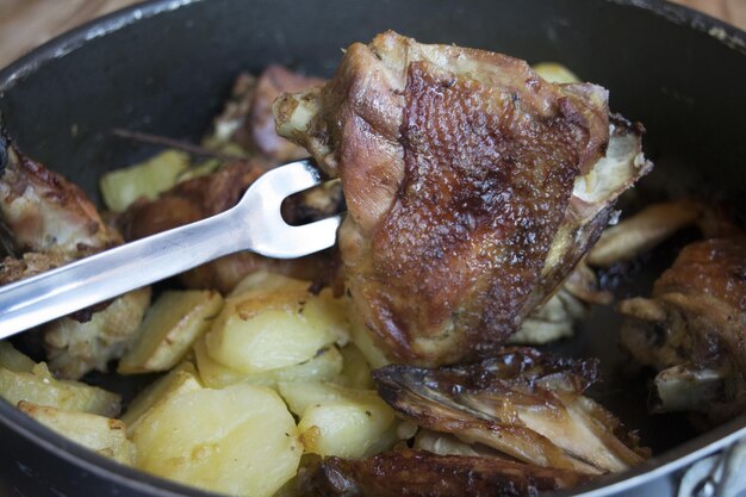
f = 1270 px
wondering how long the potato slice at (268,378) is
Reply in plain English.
The overall length of the potato slice at (268,378) works out to 5.0cm.

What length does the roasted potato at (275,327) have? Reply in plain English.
The real-world length of the roasted potato at (275,327) comes to approximately 5.1cm.

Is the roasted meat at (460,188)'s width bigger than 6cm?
yes

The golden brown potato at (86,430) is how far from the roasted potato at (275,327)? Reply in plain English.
The golden brown potato at (86,430) lies at a distance from the roasted potato at (275,327) of about 7.9cm.

